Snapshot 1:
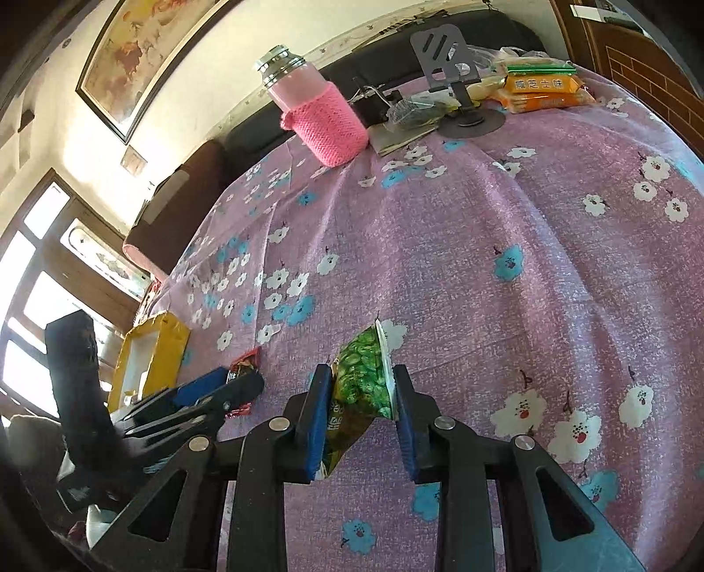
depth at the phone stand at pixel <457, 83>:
20 centimeters
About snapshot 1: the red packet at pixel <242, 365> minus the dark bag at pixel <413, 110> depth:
-5 centimeters
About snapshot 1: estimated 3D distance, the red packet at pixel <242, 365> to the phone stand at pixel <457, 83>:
35 centimeters
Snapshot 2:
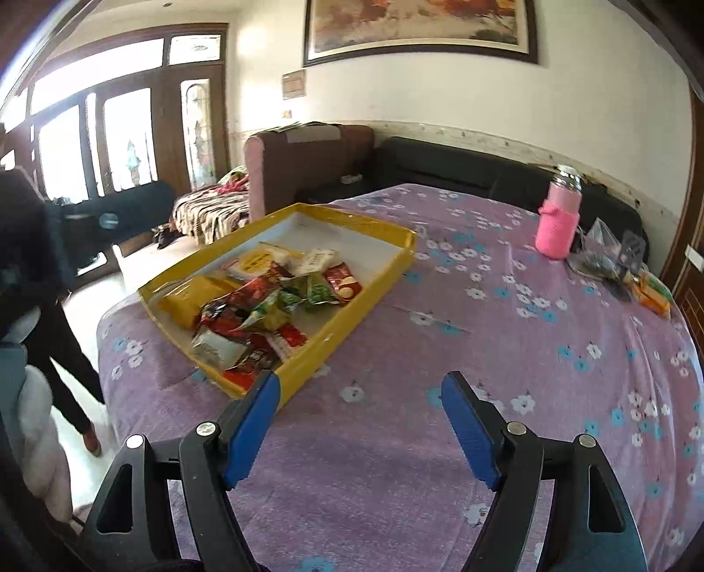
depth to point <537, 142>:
116 centimeters
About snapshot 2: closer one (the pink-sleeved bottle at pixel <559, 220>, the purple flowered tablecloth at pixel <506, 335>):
the purple flowered tablecloth
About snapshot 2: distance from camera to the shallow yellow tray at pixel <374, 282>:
26 centimeters
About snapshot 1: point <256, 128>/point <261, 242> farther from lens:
point <256, 128>
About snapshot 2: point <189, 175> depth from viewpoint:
240 centimeters
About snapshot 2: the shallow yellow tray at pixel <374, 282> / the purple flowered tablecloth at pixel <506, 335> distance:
16 centimeters
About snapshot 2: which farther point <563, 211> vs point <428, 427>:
point <563, 211>
